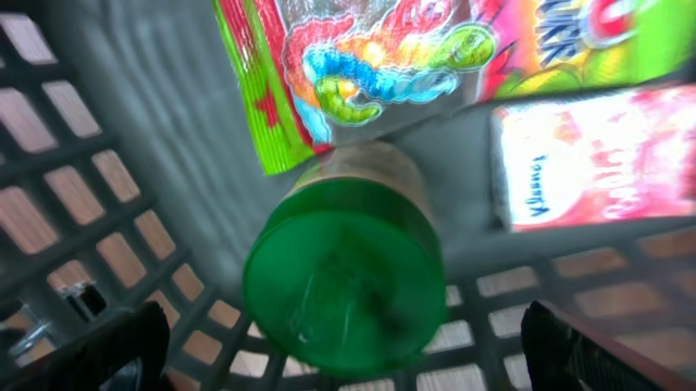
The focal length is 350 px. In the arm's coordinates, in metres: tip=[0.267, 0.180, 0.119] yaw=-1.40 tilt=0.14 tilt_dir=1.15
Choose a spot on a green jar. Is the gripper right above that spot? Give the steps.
Green jar: at (344, 275)
Going straight down, the gripper lands at: (351, 290)
Gap right in the picture ≈ -0.002 m
Gap up in the picture ≈ 0.005 m
Picture right, in the arm's axes = (cos(yaw), sin(yaw)) = (cos(-1.40), sin(-1.40)) = (0.170, -0.985)
Picture up, in the arm's axes = (-sin(yaw), cos(yaw)) = (0.985, 0.170)
Move = gap right * picture right + gap up * picture up = -0.002 * (0.170, -0.985) + 0.005 * (0.985, 0.170) = (0.005, 0.003) m
Target = tip + move = (0.267, 0.180) + (0.005, 0.003) = (0.272, 0.183) m
Distance to move = sqrt(0.005^2 + 0.003^2) = 0.006 m
Lined up (within 0.02 m)? 0.006 < 0.02, so yes
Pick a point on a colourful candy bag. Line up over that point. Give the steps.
Colourful candy bag: at (595, 164)
Going straight down, the gripper lands at: (351, 290)
Gap right in the picture ≈ 0.090 m
Gap up in the picture ≈ 0.028 m
Picture right, in the arm's axes = (cos(yaw), sin(yaw)) = (cos(-1.40), sin(-1.40)) = (0.170, -0.985)
Picture up, in the arm's axes = (-sin(yaw), cos(yaw)) = (0.985, 0.170)
Move = gap right * picture right + gap up * picture up = 0.090 * (0.170, -0.985) + 0.028 * (0.985, 0.170) = (0.043, -0.084) m
Target = tip + move = (0.267, 0.180) + (0.043, -0.084) = (0.310, 0.096) m
Distance to move = sqrt(0.043^2 + (-0.084)^2) = 0.094 m
Already lined up (within 0.02 m)? 0.094 >= 0.02, so no
